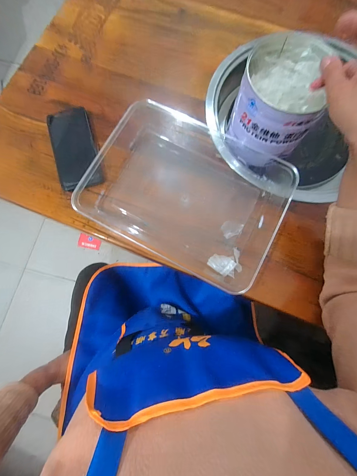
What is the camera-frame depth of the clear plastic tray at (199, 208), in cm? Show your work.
Opposite edges: (99, 151), (275, 236)
Physical span across the view ≈ 34.8 cm
Apparent span = √((275 − 99)² + (236 − 151)²) = 195 px
Focal length ≈ 220 px
Distance from the camera = focal length × physical span / apparent span = 220 × 34.8 / 195 = 39.3 cm
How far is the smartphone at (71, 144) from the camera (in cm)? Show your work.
Opposite edges: (69, 108), (87, 187)
Physical span across the view ≈ 15.3 cm
Apparent span = √((87 − 69)² + (187 − 108)²) = 81 px
Distance from the camera = focal length × physical span / apparent span = 220 × 15.3 / 81 = 41.6 cm
